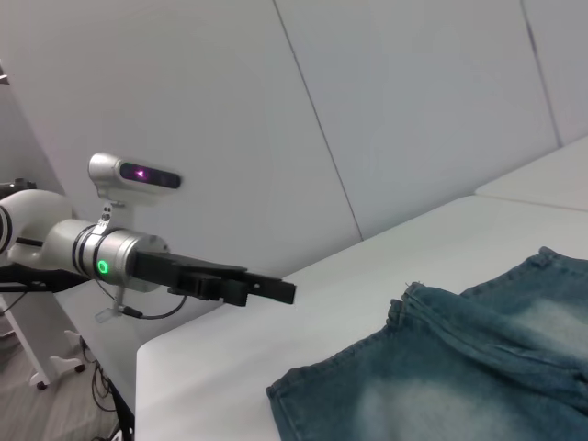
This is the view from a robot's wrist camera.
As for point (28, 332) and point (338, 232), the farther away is point (28, 332).
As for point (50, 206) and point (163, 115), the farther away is point (163, 115).
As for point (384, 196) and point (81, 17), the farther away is point (384, 196).
